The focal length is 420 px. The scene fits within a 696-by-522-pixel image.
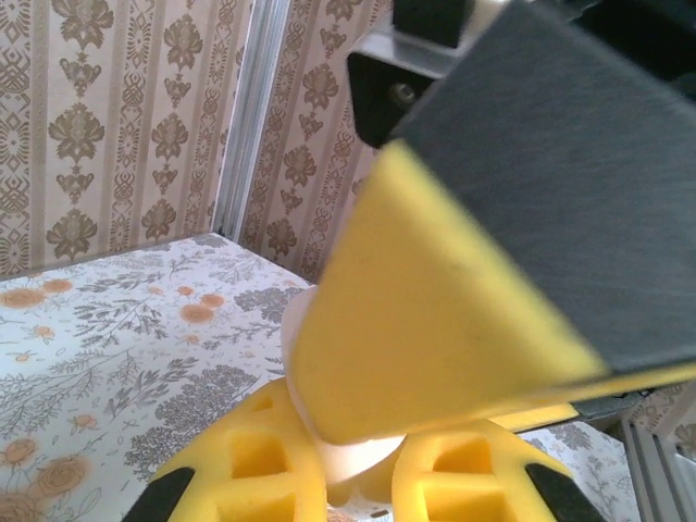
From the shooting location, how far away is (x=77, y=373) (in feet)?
1.265

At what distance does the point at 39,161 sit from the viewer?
0.492 meters

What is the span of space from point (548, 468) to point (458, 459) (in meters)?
0.015

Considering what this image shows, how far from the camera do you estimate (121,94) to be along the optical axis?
54.5 cm

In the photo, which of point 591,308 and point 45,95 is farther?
point 45,95

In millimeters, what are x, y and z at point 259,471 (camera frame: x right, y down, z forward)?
(-16, 36, 72)

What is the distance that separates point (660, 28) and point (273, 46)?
728 millimetres

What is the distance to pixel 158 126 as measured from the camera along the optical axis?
24.19 inches

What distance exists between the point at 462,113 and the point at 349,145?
661mm

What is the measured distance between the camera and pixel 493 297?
0.042 metres

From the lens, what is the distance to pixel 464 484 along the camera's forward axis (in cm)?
6.1

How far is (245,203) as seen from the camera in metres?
0.806

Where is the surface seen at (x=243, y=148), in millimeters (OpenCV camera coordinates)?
(-195, -203, 760)

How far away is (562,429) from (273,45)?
71.4 cm

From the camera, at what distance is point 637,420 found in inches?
23.18

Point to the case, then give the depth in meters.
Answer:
[348, 462], 0.069 meters

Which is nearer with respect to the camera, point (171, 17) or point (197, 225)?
point (171, 17)
